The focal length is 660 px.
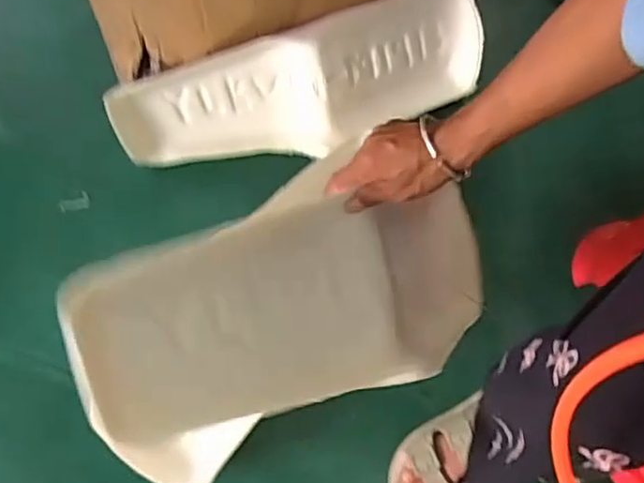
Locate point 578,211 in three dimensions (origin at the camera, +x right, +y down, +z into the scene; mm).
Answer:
(383, -45, 972)

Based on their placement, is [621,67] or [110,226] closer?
[621,67]

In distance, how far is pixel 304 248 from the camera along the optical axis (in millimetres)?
581

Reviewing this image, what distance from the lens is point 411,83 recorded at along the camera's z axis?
1.00 meters

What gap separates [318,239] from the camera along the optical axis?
595 mm

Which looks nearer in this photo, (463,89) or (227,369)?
(227,369)

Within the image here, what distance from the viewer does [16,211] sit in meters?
0.95

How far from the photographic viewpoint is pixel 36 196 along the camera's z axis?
3.130 ft

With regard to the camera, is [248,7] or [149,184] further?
[149,184]

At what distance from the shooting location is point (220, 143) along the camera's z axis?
3.230 feet

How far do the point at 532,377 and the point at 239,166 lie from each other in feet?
2.00

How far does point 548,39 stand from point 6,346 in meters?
0.79

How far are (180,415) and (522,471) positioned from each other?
10.05 inches

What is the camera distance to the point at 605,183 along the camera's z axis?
3.176 ft

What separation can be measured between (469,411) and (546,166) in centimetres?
37.9

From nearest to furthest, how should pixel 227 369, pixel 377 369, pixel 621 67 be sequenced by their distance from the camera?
pixel 621 67 → pixel 227 369 → pixel 377 369

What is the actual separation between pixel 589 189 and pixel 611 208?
0.04m

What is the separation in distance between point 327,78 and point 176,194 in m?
0.28

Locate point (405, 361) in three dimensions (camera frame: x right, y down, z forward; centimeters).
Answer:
(7.6, 10.9, 59.8)

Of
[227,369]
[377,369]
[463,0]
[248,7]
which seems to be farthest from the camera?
[463,0]

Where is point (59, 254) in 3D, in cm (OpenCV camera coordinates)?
(-37.6, 1.9, 94.8)

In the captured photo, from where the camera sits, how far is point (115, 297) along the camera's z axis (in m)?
0.44

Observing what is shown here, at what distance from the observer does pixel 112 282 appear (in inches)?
17.32
